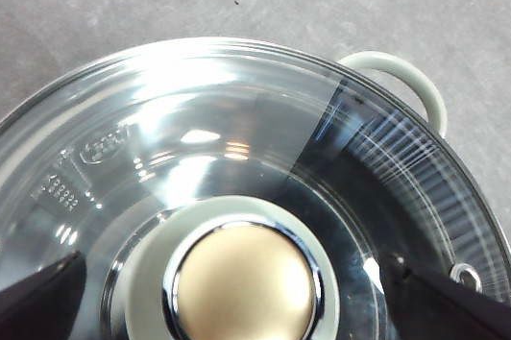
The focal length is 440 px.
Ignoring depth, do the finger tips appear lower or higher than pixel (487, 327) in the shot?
higher
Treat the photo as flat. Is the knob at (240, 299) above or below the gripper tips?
below
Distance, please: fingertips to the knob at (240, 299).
around 13mm
